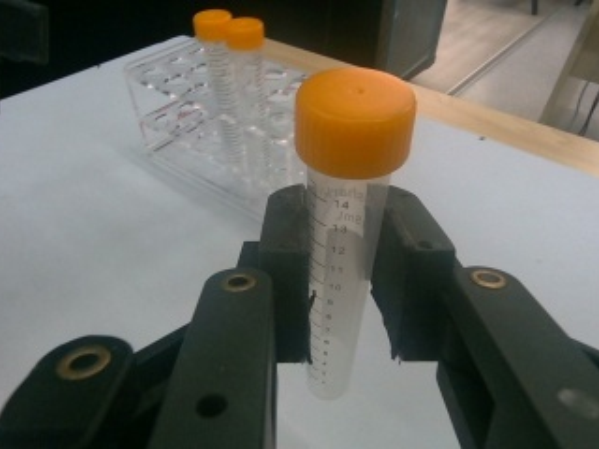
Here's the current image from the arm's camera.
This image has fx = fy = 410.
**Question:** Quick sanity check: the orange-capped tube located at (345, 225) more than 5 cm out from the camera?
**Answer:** Yes

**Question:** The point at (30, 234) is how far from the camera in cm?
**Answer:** 27.4

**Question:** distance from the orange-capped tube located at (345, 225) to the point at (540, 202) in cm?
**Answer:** 28.2

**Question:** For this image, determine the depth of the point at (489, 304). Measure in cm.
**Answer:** 6.5

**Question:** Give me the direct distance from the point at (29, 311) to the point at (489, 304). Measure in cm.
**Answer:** 24.9

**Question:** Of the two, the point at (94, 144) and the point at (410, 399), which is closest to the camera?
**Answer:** point at (410, 399)

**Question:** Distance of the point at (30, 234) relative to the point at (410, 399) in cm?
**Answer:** 25.7

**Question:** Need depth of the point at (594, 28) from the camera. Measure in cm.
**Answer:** 114.5

